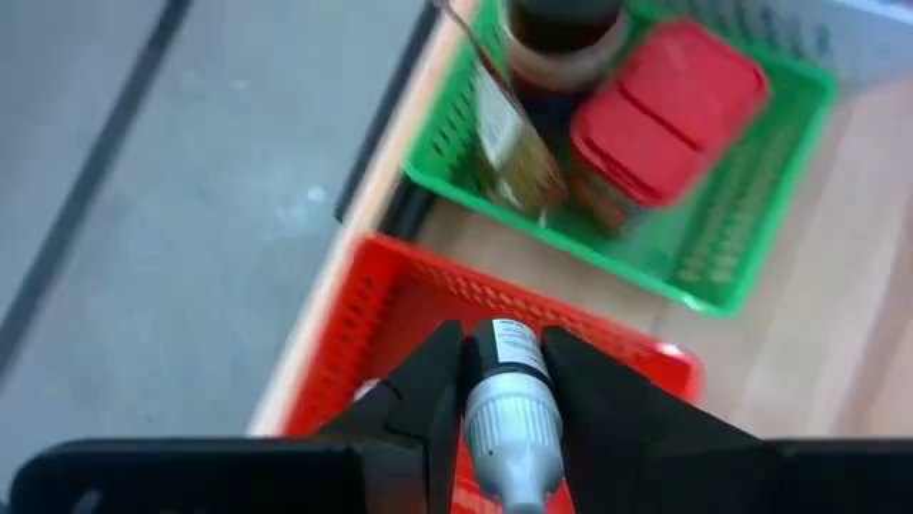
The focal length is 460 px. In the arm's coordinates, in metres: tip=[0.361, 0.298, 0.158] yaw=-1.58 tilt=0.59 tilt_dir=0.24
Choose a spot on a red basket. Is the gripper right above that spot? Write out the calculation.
Red basket: at (472, 309)
Spot straight below the gripper: (503, 342)
Offset right in the picture ≈ -0.026 m
Offset up in the picture ≈ 0.024 m
Picture right, in the arm's axes = (cos(yaw), sin(yaw)) = (cos(-1.58), sin(-1.58)) = (-0.009, -1.000)
Picture up, in the arm's axes = (-sin(yaw), cos(yaw)) = (1.000, -0.009)
Move = offset right × picture right + offset up × picture up = -0.026 × (-0.009, -1.000) + 0.024 × (1.000, -0.009) = (0.024, 0.026) m
Goal = tip + move = (0.361, 0.298) + (0.024, 0.026) = (0.385, 0.324) m
Distance to move = √(0.024² + 0.026²) = 0.035 m
Lined up (within 0.02 m)? 0.035 ≥ 0.02, so no
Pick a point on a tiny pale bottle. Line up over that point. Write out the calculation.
Tiny pale bottle: at (508, 407)
Spot straight below the gripper: (503, 342)
Offset right in the picture ≈ 0.003 m
Offset up in the picture ≈ -0.013 m
Picture right, in the arm's axes = (cos(yaw), sin(yaw)) = (cos(-1.58), sin(-1.58)) = (-0.009, -1.000)
Picture up, in the arm's axes = (-sin(yaw), cos(yaw)) = (1.000, -0.009)
Move = offset right × picture right + offset up × picture up = 0.003 × (-0.009, -1.000) + (-0.013) × (1.000, -0.009) = (-0.013, -0.003) m
Goal = tip + move = (0.361, 0.298) + (-0.013, -0.003) = (0.348, 0.295) m
Distance to move = √((-0.013)² + (-0.003)²) = 0.013 m
Lined up before the move (within 0.02 m)? 0.013 < 0.02, so yes
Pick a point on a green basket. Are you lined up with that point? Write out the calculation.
Green basket: at (713, 227)
Spot straight below the gripper: (503, 342)
Offset right in the picture ≈ 0.093 m
Offset up in the picture ≈ 0.059 m
Picture right, in the arm's axes = (cos(yaw), sin(yaw)) = (cos(-1.58), sin(-1.58)) = (-0.009, -1.000)
Picture up, in the arm's axes = (-sin(yaw), cos(yaw)) = (1.000, -0.009)
Move = offset right × picture right + offset up × picture up = 0.093 × (-0.009, -1.000) + 0.059 × (1.000, -0.009) = (0.058, -0.094) m
Goal = tip + move = (0.361, 0.298) + (0.058, -0.094) = (0.419, 0.204) m
Distance to move = √(0.058² + (-0.094)²) = 0.110 m
Lined up (within 0.02 m)? 0.110 ≥ 0.02, so no
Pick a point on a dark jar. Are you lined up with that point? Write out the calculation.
Dark jar: at (559, 34)
Spot straight below the gripper: (503, 342)
Offset right in the picture ≈ 0.019 m
Offset up in the picture ≈ 0.103 m
Picture right, in the arm's axes = (cos(yaw), sin(yaw)) = (cos(-1.58), sin(-1.58)) = (-0.009, -1.000)
Picture up, in the arm's axes = (-sin(yaw), cos(yaw)) = (1.000, -0.009)
Move = offset right × picture right + offset up × picture up = 0.019 × (-0.009, -1.000) + 0.103 × (1.000, -0.009) = (0.103, -0.020) m
Goal = tip + move = (0.361, 0.298) + (0.103, -0.020) = (0.464, 0.278) m
Distance to move = √(0.103² + (-0.020)²) = 0.105 m
Lined up (within 0.02 m)? 0.105 ≥ 0.02, so no
